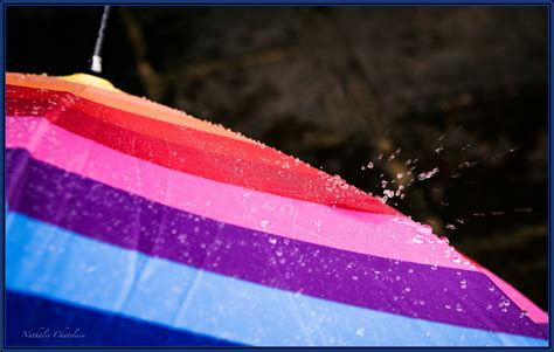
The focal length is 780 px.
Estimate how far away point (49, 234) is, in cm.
75.9
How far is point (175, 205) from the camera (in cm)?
82.4
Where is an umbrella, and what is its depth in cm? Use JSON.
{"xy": [215, 237], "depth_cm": 81.5}
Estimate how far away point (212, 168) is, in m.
0.896
